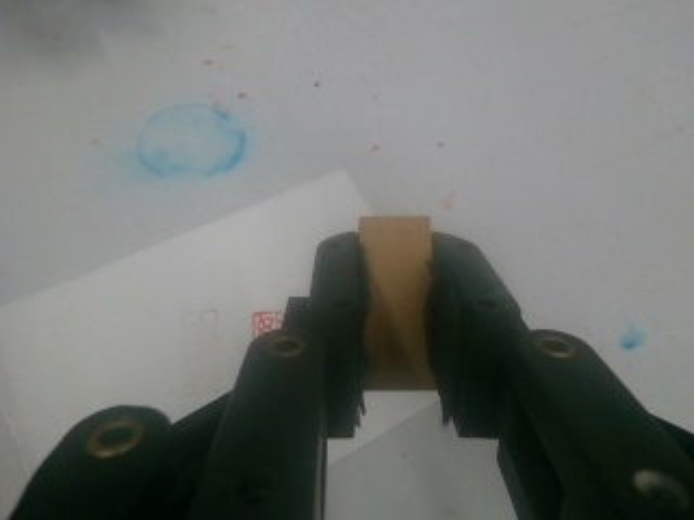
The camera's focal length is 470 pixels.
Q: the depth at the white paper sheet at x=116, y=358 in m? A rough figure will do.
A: approx. 0.17 m
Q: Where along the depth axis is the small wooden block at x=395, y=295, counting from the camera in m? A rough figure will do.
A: approx. 0.10 m
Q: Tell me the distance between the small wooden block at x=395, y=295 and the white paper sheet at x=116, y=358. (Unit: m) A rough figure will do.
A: approx. 0.12 m
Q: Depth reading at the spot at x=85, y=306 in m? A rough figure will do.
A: approx. 0.18 m
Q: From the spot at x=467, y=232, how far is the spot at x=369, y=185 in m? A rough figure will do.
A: approx. 0.05 m
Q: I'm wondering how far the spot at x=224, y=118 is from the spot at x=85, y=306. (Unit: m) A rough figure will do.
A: approx. 0.11 m
